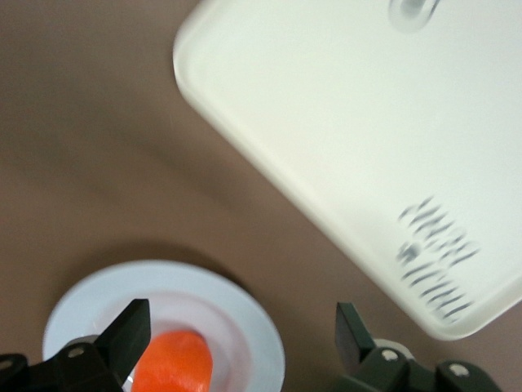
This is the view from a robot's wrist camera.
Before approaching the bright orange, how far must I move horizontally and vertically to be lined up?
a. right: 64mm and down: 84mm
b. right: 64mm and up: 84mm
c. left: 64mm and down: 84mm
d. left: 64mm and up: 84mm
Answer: c
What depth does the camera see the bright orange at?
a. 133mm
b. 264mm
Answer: b
